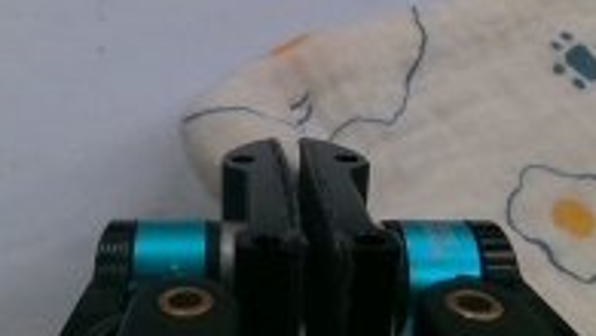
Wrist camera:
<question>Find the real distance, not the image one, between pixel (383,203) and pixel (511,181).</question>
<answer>approx 4.0 cm</answer>
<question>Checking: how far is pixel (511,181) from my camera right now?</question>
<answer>It's 15.6 cm away.</answer>
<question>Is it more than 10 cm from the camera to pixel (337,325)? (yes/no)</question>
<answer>no</answer>
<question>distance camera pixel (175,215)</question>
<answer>12.9 cm.</answer>
